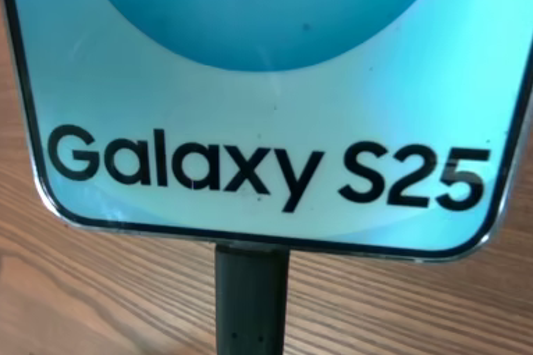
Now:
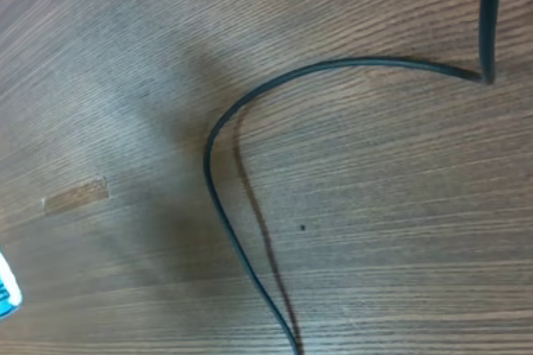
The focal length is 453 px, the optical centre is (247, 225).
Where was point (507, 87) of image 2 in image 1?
out of view
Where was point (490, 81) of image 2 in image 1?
out of view
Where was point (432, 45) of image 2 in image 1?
out of view
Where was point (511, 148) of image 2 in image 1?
out of view
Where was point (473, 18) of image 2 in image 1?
out of view
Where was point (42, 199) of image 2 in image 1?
hidden
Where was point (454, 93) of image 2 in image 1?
out of view
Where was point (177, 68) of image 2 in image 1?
out of view
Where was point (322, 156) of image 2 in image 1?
out of view
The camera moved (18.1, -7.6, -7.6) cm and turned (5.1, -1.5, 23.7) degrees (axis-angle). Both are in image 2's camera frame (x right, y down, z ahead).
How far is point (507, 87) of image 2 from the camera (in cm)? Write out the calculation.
Match in image 1: out of view, so can't triangulate
Depth ≈ 20.1 cm
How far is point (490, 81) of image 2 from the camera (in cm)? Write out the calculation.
Match in image 1: out of view, so can't triangulate
Depth ≈ 20.4 cm
